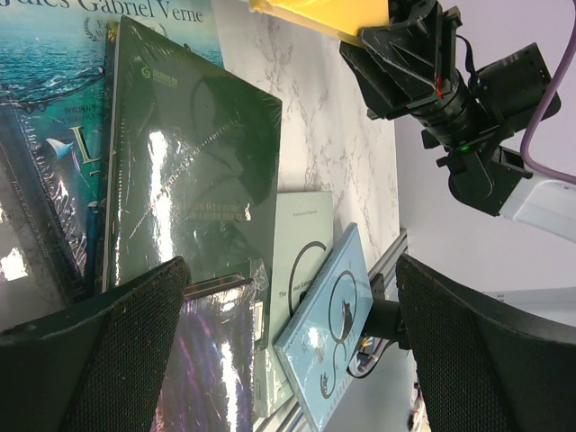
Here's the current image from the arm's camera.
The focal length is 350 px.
If you set aside whichever of the yellow book @ column 338, row 18 and the teal book @ column 304, row 213 is farther from the camera, is the teal book @ column 304, row 213 what remains? No
On the horizontal interval spanning the centers of the dark green book @ column 194, row 148 and the yellow book @ column 338, row 18, which end, right or left, is the yellow book @ column 338, row 18 at? Right
From the camera's view, which side of the yellow book @ column 338, row 18 faces away from the dark green book @ column 194, row 148, left or right, so a sideways reach there won't hit the dark green book @ column 194, row 148? Right
Is `depth(the yellow book @ column 338, row 18) - depth(the teal book @ column 304, row 213)` positive or negative? Negative
First claim: the blue book @ column 315, row 346 is nearer the camera than the dark green book @ column 194, row 148. Second claim: the dark green book @ column 194, row 148 is nearer the camera than the blue book @ column 315, row 346. Which is true, the second claim or the first claim? The second claim
